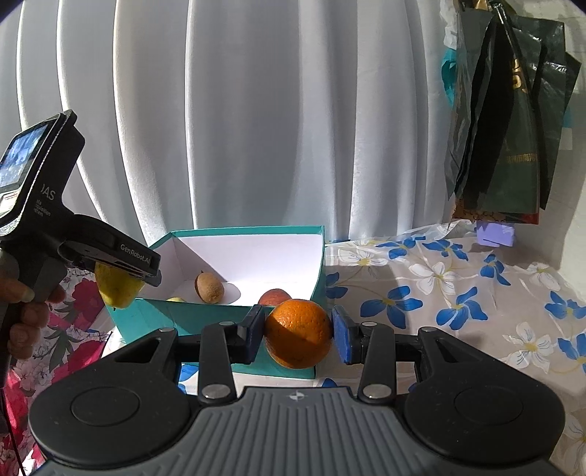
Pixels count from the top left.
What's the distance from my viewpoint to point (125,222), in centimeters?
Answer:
Around 56.7 cm.
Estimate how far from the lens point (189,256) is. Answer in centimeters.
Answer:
49.4 cm, roughly.
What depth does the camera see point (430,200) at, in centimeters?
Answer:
It's about 58.8 cm away.
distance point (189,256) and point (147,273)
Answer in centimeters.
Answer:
30.4 cm
